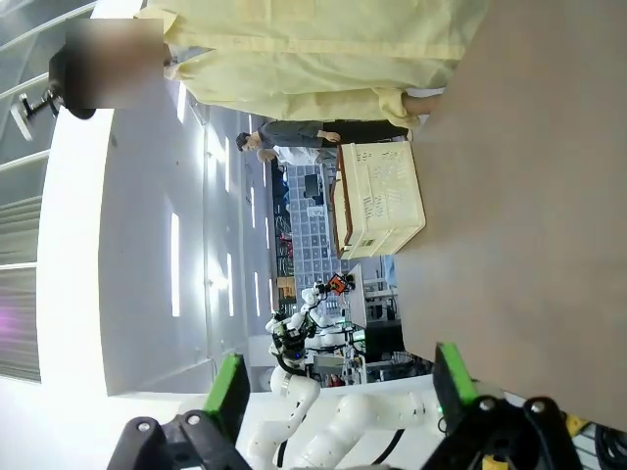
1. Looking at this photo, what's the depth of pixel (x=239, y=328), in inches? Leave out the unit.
210.9
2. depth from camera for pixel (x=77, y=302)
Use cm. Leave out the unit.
202.1
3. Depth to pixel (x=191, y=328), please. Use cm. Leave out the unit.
361.3
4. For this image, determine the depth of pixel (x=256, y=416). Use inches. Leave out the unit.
71.6
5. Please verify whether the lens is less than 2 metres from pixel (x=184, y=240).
No
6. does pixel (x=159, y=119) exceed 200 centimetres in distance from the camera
Yes
